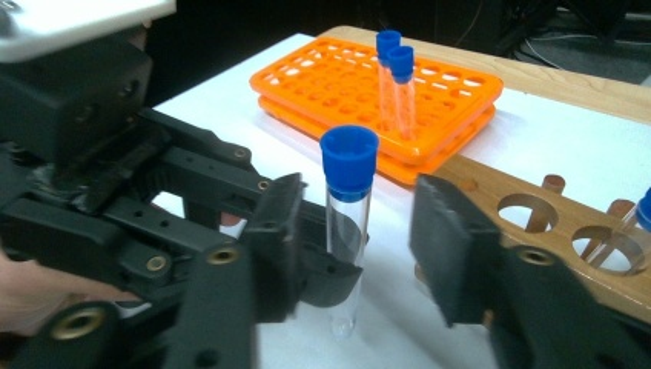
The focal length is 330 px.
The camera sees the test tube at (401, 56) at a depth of 0.206 m.
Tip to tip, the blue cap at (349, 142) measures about 0.024 m.
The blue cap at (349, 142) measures 0.016 m across.
